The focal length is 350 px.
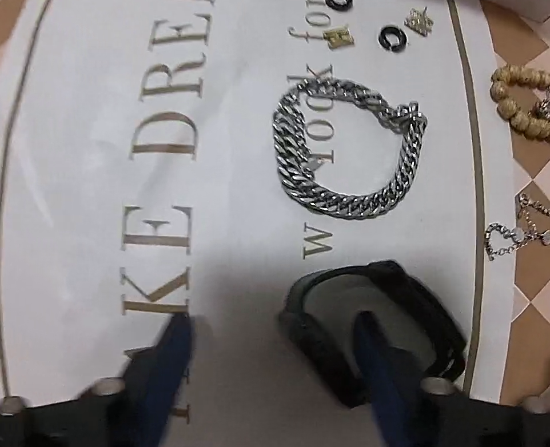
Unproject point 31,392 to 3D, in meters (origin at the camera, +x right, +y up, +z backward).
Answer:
(-0.118, -0.082, -0.125)

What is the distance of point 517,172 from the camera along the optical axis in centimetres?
13.9

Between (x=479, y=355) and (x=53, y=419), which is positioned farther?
(x=479, y=355)

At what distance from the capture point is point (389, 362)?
88mm

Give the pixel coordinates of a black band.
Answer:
(411, 295)

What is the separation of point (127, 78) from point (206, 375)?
131 mm

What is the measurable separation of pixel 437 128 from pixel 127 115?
13.4 cm

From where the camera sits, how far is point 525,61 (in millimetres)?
145

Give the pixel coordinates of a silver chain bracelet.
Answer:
(349, 147)

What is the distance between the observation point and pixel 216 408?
12.8 centimetres

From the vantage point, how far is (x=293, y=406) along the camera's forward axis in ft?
0.423

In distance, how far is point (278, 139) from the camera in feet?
0.447

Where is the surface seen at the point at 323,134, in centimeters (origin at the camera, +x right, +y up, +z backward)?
(2.0, 3.6, -13.7)

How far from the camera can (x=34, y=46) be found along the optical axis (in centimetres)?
13.7

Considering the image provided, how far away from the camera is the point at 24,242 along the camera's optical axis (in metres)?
0.130

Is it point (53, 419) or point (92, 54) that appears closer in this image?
point (53, 419)

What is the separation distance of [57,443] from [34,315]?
8.9 centimetres

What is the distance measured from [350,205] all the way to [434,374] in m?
0.078
